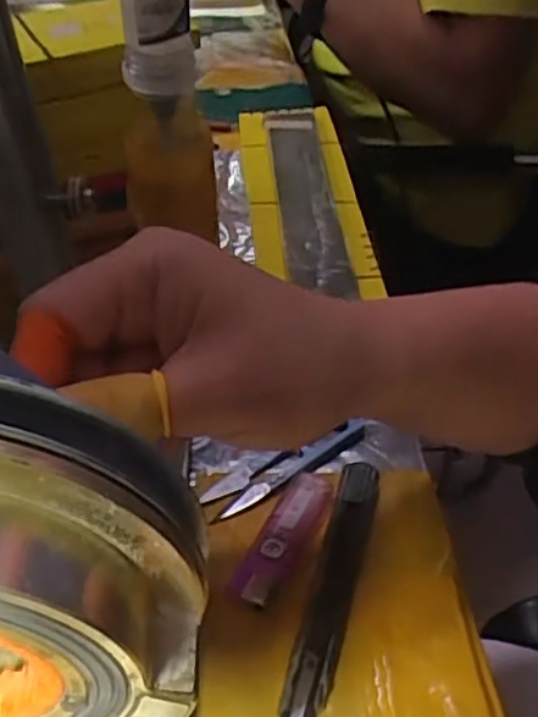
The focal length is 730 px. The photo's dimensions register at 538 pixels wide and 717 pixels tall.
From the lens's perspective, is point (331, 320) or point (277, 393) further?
point (331, 320)

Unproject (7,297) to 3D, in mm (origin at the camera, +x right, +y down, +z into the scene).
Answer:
(-166, -39, 457)

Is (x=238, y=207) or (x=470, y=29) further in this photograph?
(x=470, y=29)

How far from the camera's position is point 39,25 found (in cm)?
46.0

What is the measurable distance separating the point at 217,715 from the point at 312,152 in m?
0.457

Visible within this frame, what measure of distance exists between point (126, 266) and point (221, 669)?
0.568 feet

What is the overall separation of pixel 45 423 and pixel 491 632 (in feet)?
1.401

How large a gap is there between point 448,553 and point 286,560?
79 mm

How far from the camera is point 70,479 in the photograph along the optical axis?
14.3cm

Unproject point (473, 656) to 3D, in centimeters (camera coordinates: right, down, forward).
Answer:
(8.9, 12.9, 31.2)

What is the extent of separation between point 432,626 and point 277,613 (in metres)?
0.068

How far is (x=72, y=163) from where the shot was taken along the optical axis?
472 mm

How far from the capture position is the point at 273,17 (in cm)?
91.6

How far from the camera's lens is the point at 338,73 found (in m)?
0.986

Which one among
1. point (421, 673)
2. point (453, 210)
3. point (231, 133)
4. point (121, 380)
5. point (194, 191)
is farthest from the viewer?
point (453, 210)

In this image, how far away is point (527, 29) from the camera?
0.778 meters

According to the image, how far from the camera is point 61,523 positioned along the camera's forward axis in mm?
150

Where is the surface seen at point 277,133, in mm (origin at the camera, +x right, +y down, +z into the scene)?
(7, -193, 643)

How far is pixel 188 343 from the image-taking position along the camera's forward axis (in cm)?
23.6

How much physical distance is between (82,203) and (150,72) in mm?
116

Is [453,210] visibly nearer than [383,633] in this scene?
No

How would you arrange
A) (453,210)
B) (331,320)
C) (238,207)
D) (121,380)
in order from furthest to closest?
(453,210), (238,207), (331,320), (121,380)

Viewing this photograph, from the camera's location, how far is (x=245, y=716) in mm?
286
